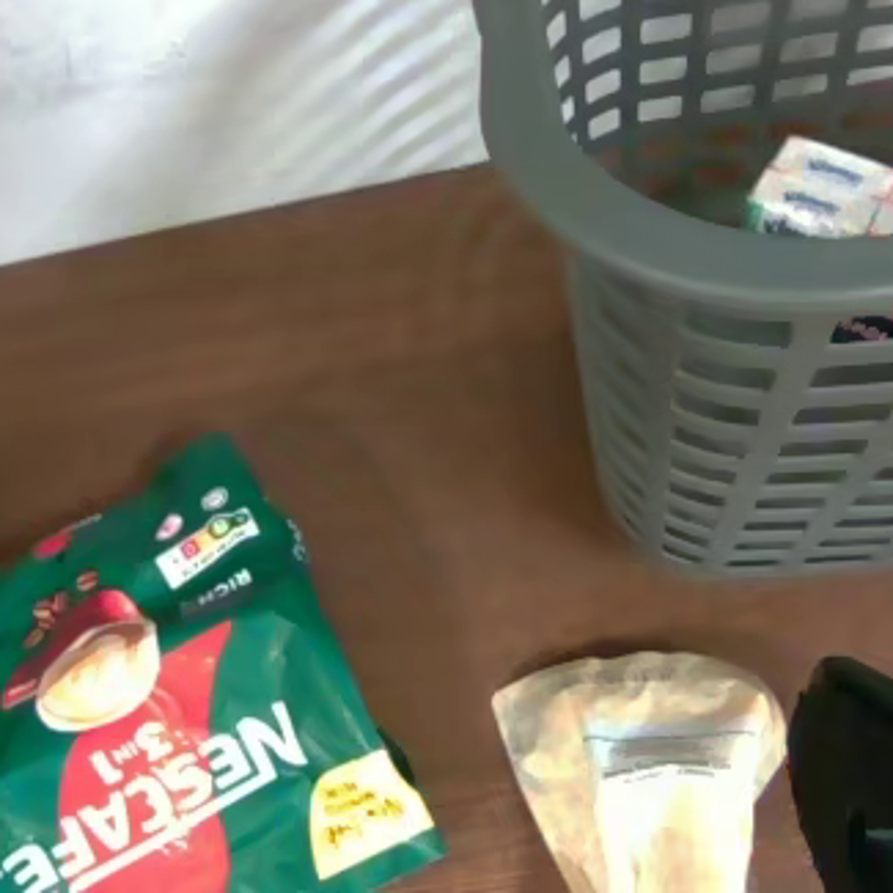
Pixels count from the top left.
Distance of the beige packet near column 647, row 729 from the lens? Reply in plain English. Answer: Maybe 14.1 inches.
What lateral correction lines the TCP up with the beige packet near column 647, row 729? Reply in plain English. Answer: Probably 4.5 inches to the right.
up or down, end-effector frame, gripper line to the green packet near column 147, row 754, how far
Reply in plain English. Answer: Around 8.6 inches down, I think.
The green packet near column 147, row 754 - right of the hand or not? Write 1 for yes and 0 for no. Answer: 0
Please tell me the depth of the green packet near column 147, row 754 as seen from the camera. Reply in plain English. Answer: That's 14.3 inches.
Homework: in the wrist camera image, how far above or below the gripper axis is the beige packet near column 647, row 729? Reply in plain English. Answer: You need 8.0 inches down.
